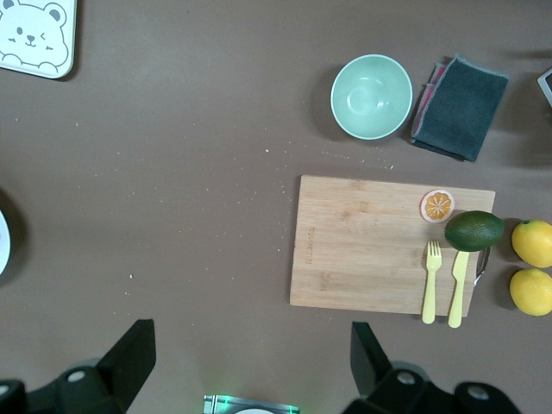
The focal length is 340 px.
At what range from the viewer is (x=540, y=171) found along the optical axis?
558 mm

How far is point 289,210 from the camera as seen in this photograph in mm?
581

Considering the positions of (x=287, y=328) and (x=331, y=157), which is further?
(x=287, y=328)

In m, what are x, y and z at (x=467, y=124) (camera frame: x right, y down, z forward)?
(0.300, -0.133, 0.525)

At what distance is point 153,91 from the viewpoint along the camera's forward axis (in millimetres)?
541

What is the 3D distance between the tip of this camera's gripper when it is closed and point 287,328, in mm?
497

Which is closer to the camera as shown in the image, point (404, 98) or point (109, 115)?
point (404, 98)

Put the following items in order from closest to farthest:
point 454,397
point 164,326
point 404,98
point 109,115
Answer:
point 454,397, point 404,98, point 109,115, point 164,326

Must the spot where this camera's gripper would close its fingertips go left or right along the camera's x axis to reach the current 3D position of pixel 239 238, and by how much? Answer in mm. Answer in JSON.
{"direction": "left", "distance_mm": 58}

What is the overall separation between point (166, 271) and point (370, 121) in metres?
0.441

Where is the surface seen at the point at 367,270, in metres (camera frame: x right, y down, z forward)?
(0.158, 0.109, 0.588)

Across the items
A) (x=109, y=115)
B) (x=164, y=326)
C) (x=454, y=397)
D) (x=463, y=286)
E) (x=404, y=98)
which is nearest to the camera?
(x=454, y=397)

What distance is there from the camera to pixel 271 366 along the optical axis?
65.0 centimetres

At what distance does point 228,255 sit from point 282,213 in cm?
12.5

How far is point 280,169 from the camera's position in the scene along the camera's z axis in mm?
565

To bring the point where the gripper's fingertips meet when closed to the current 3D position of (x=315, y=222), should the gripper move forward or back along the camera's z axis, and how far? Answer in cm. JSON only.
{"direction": "forward", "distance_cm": 40.6}

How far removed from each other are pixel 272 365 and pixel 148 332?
567 millimetres

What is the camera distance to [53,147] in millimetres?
564

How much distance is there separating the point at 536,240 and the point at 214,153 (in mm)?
546

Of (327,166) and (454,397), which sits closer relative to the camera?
(454,397)

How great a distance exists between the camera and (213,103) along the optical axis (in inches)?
21.38

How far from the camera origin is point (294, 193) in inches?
22.59

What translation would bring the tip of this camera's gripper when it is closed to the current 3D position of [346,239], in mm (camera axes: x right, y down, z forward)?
(128, -7, 412)

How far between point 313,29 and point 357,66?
9.6 cm

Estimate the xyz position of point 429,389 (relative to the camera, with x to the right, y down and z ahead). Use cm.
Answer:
(4.7, 5.6, 10.2)

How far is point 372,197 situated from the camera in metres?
0.559

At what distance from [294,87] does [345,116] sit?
0.095m
